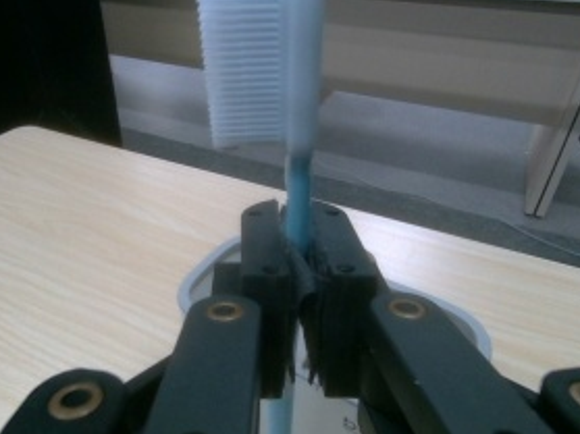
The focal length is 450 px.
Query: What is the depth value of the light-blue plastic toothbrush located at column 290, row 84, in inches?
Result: From where the picture was taken, the light-blue plastic toothbrush located at column 290, row 84 is about 3.1 inches away.
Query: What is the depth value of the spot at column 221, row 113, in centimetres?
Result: The distance from the camera to the spot at column 221, row 113 is 8.3 centimetres.
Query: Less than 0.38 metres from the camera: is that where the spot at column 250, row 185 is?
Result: no
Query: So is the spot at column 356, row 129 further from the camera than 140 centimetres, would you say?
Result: yes
